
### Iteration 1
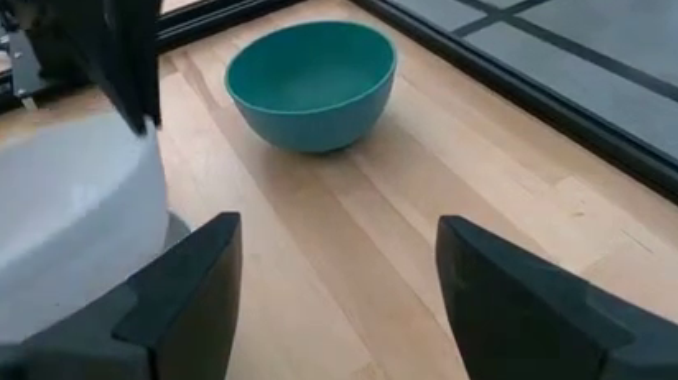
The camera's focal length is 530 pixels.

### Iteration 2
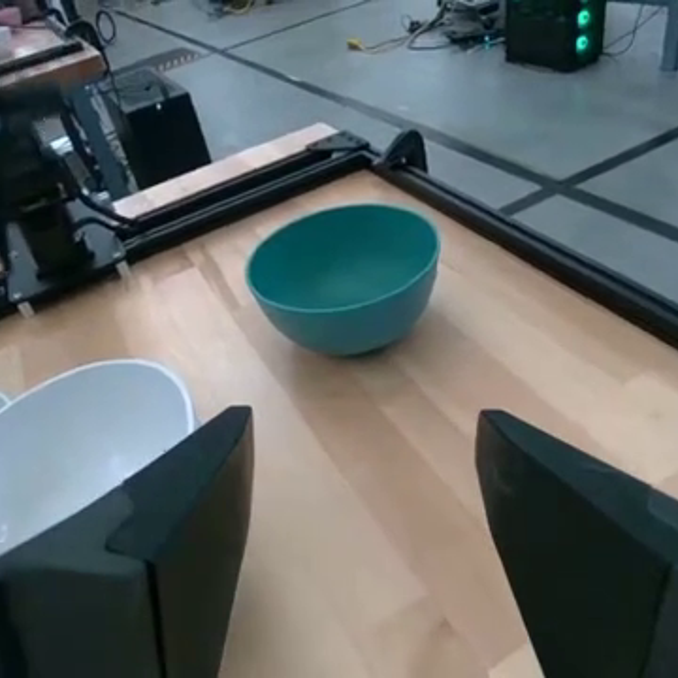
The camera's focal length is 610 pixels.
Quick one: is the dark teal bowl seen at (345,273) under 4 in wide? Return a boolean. false
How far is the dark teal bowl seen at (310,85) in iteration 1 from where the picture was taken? 21.0 in
